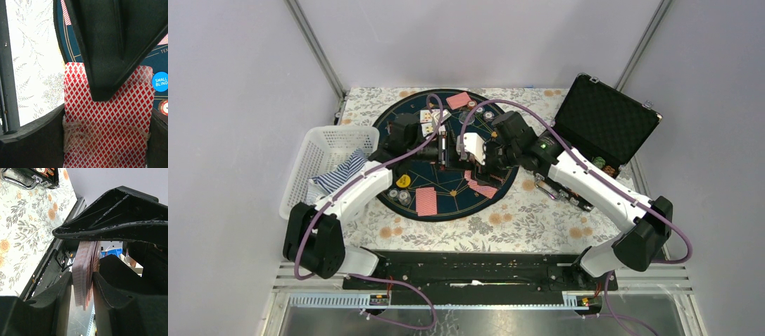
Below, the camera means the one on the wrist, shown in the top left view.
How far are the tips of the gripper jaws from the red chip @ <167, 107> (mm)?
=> About 280 mm
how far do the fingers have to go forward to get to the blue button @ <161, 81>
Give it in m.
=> About 0.170 m
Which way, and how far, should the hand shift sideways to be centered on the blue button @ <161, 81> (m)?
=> Right: 0.140 m
